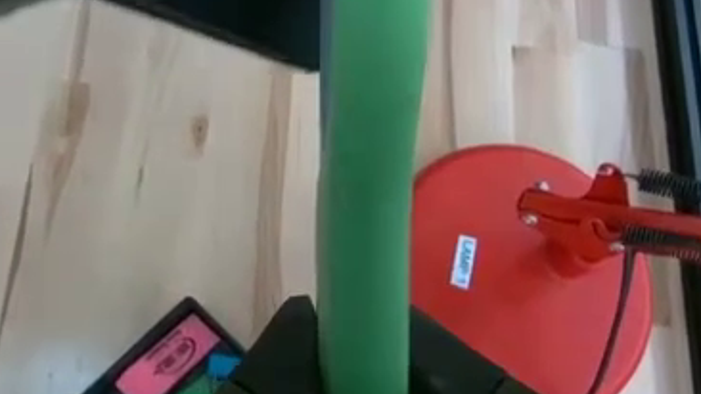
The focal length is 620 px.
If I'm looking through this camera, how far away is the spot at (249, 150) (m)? about 0.339m
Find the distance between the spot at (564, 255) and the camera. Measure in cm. about 31.3cm
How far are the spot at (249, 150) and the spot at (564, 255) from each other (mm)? about 170mm
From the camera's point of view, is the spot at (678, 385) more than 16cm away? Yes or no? yes
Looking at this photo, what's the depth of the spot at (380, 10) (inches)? about 2.6in
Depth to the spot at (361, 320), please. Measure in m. about 0.074m
